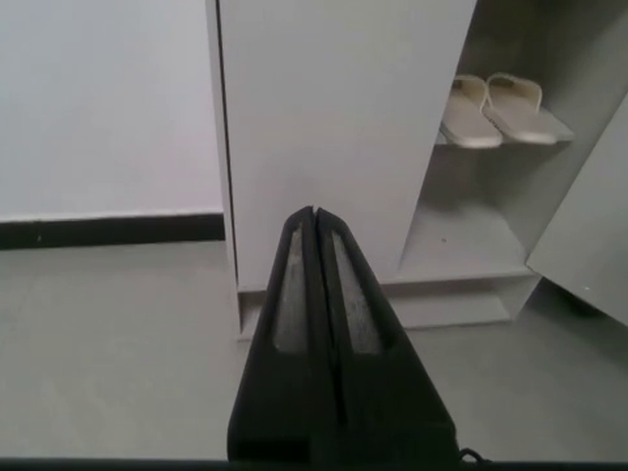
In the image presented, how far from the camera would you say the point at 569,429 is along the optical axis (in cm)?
68.7

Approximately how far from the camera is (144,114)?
70.0cm

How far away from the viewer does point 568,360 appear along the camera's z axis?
77.1cm

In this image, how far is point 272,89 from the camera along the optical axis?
0.424 metres

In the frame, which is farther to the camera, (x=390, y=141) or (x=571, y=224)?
(x=571, y=224)

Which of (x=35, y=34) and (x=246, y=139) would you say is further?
(x=35, y=34)

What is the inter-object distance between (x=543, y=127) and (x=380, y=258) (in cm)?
27.6

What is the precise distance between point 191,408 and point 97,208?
0.422 m

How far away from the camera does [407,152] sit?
51.0 cm

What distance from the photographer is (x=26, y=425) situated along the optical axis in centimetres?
60.5

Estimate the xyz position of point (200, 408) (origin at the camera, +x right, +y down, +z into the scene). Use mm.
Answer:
(-174, 266, 646)

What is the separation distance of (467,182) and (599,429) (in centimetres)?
45.7

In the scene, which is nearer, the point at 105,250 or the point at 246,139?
the point at 246,139

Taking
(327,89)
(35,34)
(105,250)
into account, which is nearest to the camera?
(327,89)

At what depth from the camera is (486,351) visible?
30.11 inches

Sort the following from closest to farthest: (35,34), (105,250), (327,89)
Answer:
(327,89), (35,34), (105,250)

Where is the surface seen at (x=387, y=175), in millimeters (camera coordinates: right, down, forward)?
(87, -71, 527)

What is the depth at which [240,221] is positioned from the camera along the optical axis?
0.525 meters

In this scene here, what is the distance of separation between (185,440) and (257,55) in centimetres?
53.5

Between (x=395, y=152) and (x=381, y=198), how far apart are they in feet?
0.215

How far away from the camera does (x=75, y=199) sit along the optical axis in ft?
2.559

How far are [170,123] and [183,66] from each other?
0.335ft

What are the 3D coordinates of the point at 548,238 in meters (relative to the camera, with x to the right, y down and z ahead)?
(0.342, 0.005, 0.661)
